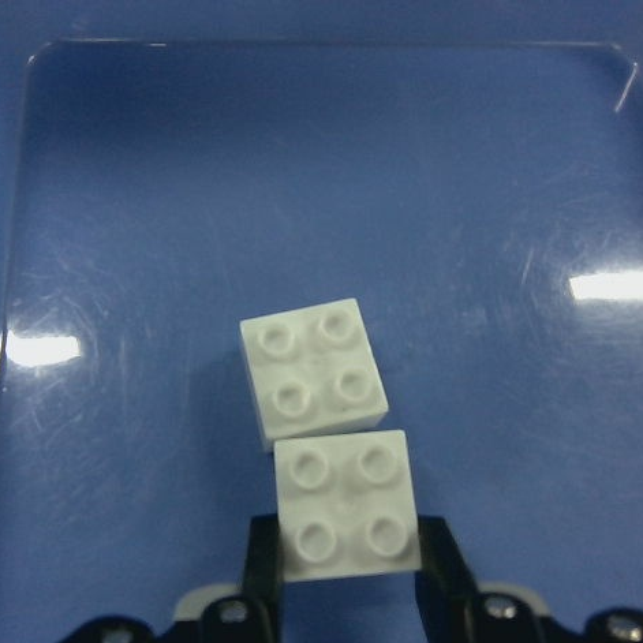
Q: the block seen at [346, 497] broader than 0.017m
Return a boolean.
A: True
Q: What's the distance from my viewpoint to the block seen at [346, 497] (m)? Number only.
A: 0.14
